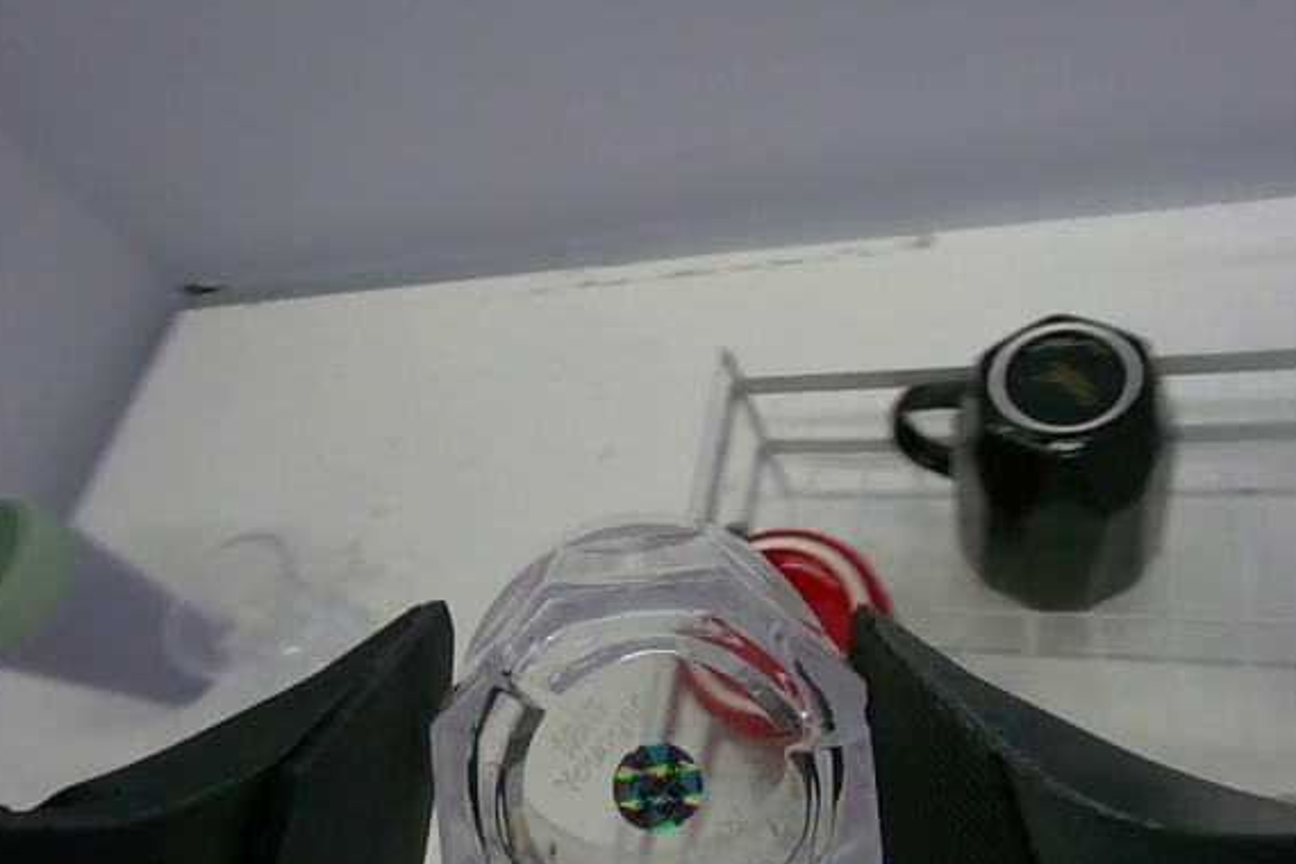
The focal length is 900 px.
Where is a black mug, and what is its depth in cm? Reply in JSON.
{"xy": [1060, 455], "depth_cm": 29.9}
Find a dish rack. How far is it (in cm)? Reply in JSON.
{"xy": [1222, 671], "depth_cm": 38.8}
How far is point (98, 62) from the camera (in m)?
0.62
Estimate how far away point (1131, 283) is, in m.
0.50
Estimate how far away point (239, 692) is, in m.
0.57
